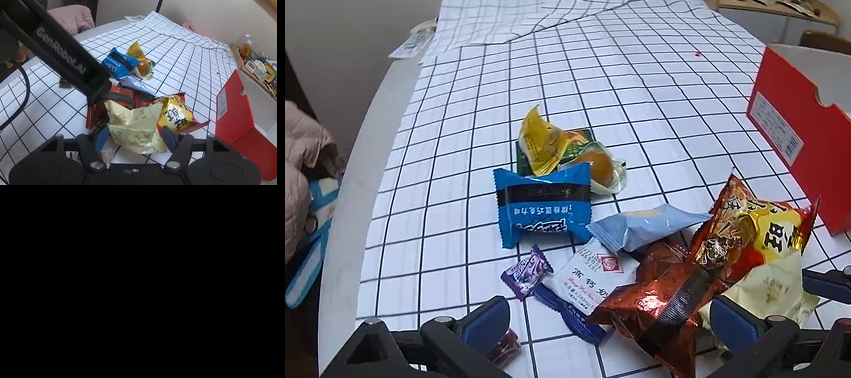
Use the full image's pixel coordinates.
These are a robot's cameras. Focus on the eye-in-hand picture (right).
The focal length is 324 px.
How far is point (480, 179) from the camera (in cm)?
31.4
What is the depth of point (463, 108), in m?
0.389
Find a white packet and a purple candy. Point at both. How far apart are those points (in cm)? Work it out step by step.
White packet: pixel (596, 280), depth ≈ 23.5 cm
Purple candy: pixel (526, 272), depth ≈ 24.4 cm
Gap across the image ≈ 5.5 cm
Depth gap = 24.4 - 23.5 = 0.9 cm
Total distance = sqrt(gap across the image^2 + depth gap^2) = sqrt(5.5^2 + 0.9^2) = 5.6 cm
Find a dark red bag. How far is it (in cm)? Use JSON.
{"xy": [657, 306], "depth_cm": 18.1}
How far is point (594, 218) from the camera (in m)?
0.289
